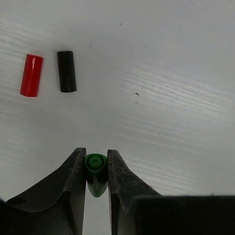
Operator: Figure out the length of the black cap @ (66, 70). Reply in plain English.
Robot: It measures roughly 30 mm.
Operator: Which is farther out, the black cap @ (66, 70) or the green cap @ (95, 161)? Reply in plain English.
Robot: The black cap.
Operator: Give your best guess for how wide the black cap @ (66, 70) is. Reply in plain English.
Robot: Somewhere near 12 mm.
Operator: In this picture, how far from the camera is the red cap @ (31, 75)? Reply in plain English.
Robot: Roughly 180 mm.
